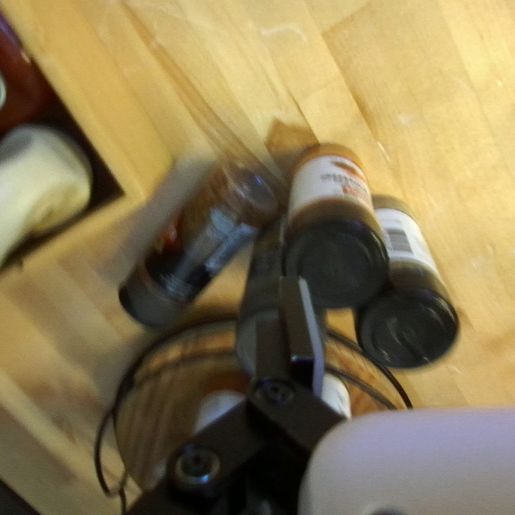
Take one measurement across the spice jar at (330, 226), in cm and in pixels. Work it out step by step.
True span ~ 3.7 cm
Edges: (287, 226), (378, 226)
Apparent span = 378 - 287 = 91 px
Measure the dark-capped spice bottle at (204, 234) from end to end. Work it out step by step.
True span ~ 11.8 cm
Edges: (129, 312), (262, 175)
Apparent span = sqrt((262 - 129)**2 + (312 - 175)**2) = 191 px
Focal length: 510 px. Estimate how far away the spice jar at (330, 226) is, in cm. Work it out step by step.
Depth = focal length * true span / apparent span = 510 * 3.7 / 91 = 20.7 cm
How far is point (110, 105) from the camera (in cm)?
26.4
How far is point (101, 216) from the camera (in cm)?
25.7
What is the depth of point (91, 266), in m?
0.36
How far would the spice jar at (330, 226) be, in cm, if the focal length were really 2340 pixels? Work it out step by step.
Depth = focal length * true span / apparent span = 2340 * 3.7 / 91 = 95.1 cm
